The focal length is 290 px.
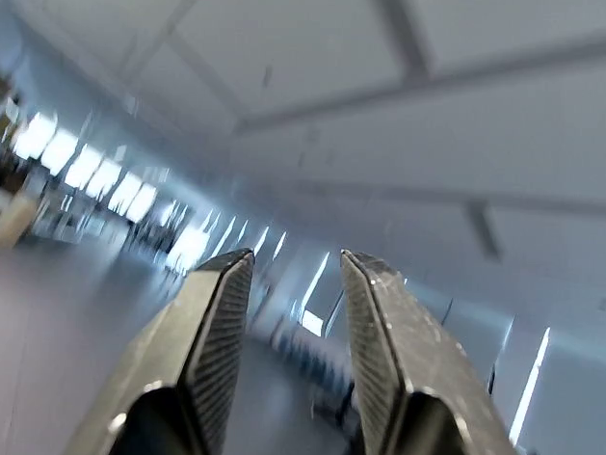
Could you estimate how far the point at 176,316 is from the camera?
0.201 feet

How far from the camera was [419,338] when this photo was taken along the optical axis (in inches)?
2.25

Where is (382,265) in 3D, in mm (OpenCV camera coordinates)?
(21, 10, 75)

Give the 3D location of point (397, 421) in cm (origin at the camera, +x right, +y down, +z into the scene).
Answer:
(1.7, 3.5, 5.1)

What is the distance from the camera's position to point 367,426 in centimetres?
6.2

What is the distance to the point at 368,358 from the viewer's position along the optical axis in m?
0.063

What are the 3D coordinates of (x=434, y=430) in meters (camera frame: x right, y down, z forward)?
(0.023, 0.035, 0.048)

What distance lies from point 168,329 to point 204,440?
0.023 metres

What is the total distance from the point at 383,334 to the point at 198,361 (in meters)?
0.037

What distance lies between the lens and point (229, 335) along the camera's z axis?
0.228 ft

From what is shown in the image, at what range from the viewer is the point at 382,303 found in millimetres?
64

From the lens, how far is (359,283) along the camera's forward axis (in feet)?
0.240

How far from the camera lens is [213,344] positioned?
0.201 ft

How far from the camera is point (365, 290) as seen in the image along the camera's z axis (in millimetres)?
69
